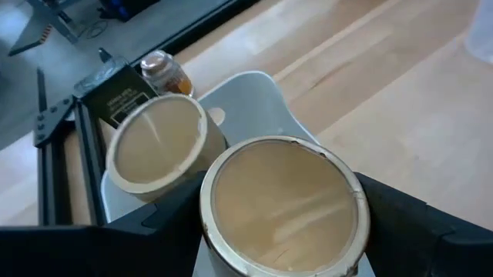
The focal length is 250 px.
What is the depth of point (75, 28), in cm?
253.1
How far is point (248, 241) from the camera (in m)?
0.079
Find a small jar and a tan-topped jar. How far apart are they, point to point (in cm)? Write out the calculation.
Small jar: at (164, 71), depth ≈ 26.9 cm
Tan-topped jar: at (281, 207), depth ≈ 9.0 cm
Difference in the image plane ≈ 14.3 cm
Depth difference = 26.9 - 9.0 = 17.9 cm
Straight-line distance = sqrt(difference in the image plane^2 + depth difference^2) = sqrt(14.3^2 + 17.9^2) = 22.9 cm
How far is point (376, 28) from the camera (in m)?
0.279
